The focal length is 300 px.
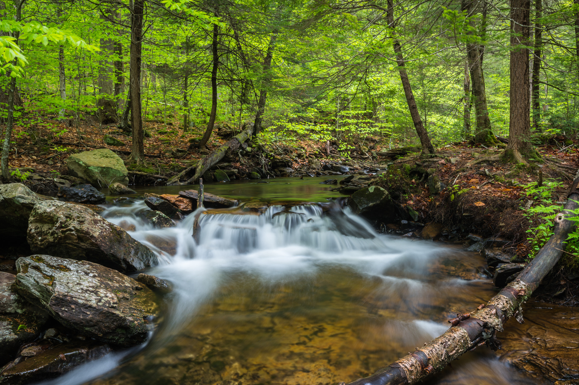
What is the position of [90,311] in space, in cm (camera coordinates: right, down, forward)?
(-207, 124, 318)

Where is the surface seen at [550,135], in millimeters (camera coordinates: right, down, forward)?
(7353, -1608, 8525)

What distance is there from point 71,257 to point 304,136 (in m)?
18.1

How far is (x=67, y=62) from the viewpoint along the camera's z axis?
42.1ft

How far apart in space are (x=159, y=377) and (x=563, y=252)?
486 centimetres

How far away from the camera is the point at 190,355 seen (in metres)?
3.30

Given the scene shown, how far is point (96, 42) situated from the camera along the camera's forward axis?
1305 cm

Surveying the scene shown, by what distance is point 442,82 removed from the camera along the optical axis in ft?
47.1

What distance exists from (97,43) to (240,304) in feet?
46.1

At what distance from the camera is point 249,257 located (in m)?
6.59

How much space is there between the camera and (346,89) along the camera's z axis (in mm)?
8735

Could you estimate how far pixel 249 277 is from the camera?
18.3ft

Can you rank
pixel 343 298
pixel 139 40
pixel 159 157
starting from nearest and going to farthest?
pixel 343 298 → pixel 139 40 → pixel 159 157

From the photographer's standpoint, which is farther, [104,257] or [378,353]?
[104,257]

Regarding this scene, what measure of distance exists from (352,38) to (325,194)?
5.22 m

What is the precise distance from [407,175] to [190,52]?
12600mm

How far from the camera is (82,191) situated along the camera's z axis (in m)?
8.69

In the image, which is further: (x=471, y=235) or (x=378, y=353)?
(x=471, y=235)

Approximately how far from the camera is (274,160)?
53.3ft

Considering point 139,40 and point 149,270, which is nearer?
point 149,270

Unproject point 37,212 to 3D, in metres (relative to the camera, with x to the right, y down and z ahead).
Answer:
(-3.77, 0.30, 4.58)

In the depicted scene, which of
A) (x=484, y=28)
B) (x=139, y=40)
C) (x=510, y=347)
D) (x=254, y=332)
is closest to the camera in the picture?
(x=510, y=347)

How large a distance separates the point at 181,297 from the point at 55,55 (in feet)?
44.0
